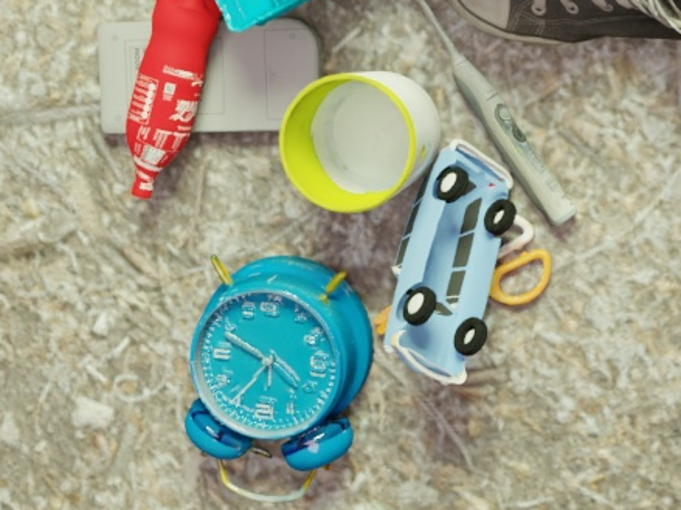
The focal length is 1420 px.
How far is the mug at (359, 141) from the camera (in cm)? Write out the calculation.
Opposite edges: (278, 141), (440, 141)
Actual size across the line of sight ≈ 10.1 cm
Size in pixels = 440 - 278 = 162 px
Distance from the camera = focal length × actual size / size in pixels = 1420 × 10.1 / 162 = 88.5 cm
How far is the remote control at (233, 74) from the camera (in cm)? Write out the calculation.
Opposite edges: (100, 79), (320, 74)
Actual size across the line of sight ≈ 14.6 cm
Size in pixels = √((320 - 100)² + (79 - 74)²) = 220 px
Distance from the camera = focal length × actual size / size in pixels = 1420 × 14.6 / 220 = 94.2 cm
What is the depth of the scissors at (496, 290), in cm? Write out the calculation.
Opposite edges: (373, 330), (531, 230)
Actual size across the line of sight ≈ 12.2 cm
Size in pixels = √((531 - 373)² + (330 - 230)²) = 187 px
Distance from the camera = focal length × actual size / size in pixels = 1420 × 12.2 / 187 = 92.6 cm
